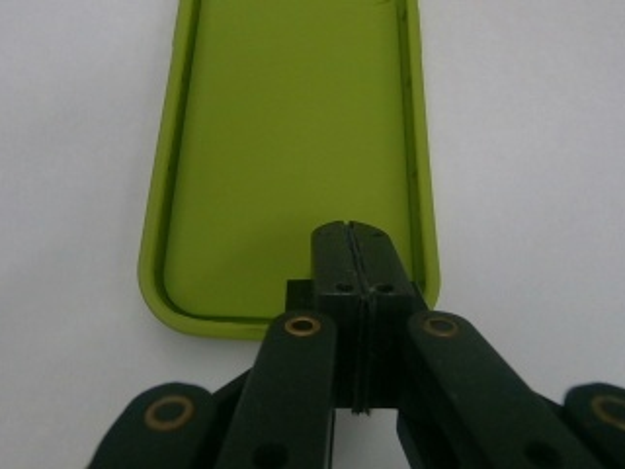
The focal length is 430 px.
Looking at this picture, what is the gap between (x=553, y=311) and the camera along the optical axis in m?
0.13

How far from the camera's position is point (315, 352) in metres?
0.06

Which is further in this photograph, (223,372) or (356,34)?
(356,34)

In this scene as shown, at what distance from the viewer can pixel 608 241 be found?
0.465ft

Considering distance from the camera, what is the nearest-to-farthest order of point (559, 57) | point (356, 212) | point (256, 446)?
point (256, 446)
point (356, 212)
point (559, 57)

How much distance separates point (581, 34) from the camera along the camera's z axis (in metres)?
0.17

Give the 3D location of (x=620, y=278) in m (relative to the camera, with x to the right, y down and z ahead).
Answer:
(0.099, 0.014, 0.138)

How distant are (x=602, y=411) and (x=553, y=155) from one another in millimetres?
118

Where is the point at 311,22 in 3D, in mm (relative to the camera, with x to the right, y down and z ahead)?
(-1, -83, 165)

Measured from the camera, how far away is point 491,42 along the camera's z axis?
164 millimetres

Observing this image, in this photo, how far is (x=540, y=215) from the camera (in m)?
0.14

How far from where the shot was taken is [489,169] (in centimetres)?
14.7

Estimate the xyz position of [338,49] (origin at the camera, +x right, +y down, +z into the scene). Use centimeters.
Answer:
(1.0, -7.2, 16.4)

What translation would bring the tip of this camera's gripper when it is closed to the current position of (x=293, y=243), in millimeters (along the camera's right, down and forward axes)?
(-13, -5, 24)

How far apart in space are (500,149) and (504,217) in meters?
0.03

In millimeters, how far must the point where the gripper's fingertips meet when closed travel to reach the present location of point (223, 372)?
46

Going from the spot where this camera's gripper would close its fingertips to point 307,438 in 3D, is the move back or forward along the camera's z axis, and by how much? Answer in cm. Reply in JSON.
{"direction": "back", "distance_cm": 6.7}

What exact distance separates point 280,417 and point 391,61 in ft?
0.49

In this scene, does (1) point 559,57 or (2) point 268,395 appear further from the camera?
(1) point 559,57

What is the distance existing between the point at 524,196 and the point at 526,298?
34mm

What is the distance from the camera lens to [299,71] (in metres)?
0.16

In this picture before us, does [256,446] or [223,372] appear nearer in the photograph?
[256,446]

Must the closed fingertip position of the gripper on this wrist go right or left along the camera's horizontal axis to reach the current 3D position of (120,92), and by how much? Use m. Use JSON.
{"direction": "left", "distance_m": 0.076}

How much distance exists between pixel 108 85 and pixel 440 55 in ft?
0.41

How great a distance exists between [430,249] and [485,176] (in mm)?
34

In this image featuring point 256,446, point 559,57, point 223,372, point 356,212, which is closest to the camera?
point 256,446

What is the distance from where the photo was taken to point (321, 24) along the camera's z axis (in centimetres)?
16.6
